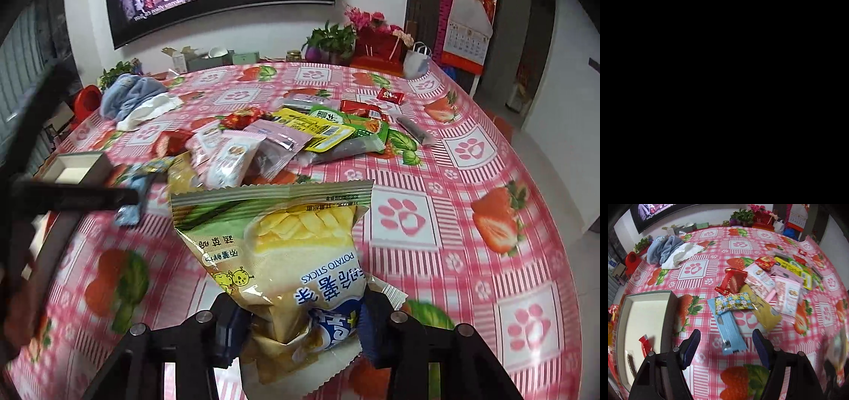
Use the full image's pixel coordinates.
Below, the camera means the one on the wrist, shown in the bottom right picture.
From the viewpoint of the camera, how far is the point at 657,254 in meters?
0.203

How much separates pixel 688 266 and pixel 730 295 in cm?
15.4

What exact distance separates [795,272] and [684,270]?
29.7 cm

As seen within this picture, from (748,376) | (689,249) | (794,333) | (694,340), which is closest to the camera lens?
(694,340)

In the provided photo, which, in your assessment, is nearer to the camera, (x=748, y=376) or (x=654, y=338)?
(x=748, y=376)

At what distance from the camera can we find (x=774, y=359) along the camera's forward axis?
63 mm

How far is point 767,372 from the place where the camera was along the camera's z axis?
0.113m

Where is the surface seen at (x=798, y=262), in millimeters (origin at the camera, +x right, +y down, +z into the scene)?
(240, -147, 210)

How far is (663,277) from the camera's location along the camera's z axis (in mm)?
210

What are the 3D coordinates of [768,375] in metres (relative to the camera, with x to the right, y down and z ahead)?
(0.070, 0.115, 0.111)

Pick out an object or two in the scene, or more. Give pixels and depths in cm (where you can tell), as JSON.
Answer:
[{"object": "red packet", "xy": [645, 344]}, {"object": "light blue snack pack", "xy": [728, 330], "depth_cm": 13.4}, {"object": "grey box", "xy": [645, 312]}, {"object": "pink strawberry-print cloth", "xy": [701, 267], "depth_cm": 21.0}, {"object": "floral packet", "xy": [734, 302], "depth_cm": 14.1}, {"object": "yellow packet", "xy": [764, 313], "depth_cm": 14.2}]

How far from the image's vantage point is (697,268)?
0.210 m

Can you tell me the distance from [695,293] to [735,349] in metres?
0.130

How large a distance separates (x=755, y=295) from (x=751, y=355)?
0.102 metres

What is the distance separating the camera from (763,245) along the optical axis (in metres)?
0.254

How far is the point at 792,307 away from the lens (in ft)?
0.447

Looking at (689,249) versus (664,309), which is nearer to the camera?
(664,309)

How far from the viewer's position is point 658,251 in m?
0.198
